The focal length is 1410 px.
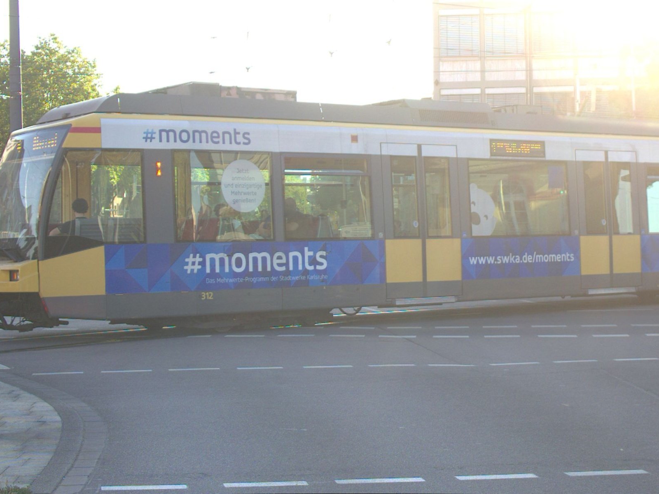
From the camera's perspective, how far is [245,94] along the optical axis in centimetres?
2014

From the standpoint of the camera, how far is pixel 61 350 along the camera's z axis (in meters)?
17.4

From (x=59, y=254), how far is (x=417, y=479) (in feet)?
34.3

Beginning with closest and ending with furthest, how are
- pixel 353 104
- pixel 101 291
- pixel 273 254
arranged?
1. pixel 101 291
2. pixel 273 254
3. pixel 353 104

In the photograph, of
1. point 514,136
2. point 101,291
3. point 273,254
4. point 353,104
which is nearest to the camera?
point 101,291

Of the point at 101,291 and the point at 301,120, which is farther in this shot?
the point at 301,120

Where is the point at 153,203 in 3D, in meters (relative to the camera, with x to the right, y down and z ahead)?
(-2.33, -0.58, 18.77)

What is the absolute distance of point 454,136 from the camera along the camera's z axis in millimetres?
21940

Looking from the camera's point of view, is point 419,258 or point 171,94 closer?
point 171,94

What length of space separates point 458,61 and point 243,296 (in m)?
37.0

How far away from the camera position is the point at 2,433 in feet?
34.0

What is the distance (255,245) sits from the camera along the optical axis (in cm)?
1962

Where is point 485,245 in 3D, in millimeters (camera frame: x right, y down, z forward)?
(2475, -22, 22291)

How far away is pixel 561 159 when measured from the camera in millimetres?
23341

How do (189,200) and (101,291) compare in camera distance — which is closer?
(101,291)

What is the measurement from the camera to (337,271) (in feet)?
67.1

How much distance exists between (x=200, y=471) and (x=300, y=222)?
11772mm

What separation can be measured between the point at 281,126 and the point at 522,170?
7.50 meters

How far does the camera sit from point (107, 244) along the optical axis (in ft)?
60.3

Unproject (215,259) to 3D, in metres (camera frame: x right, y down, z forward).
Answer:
(-1.55, 0.18, 19.21)

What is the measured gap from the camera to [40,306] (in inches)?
710

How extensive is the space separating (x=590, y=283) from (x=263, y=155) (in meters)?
6.87

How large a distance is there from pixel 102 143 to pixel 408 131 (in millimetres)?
5131
